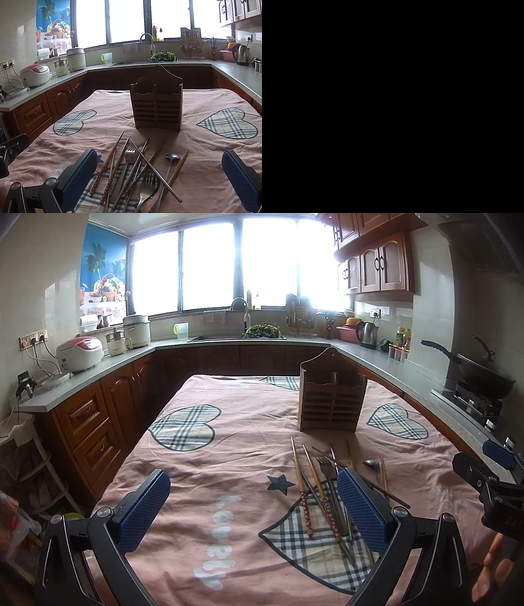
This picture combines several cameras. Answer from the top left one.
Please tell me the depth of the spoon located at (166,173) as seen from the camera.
I'd say 0.28 m.

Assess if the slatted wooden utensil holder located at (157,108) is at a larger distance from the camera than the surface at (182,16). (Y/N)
N.

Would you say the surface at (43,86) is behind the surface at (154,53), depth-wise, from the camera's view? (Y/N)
N.

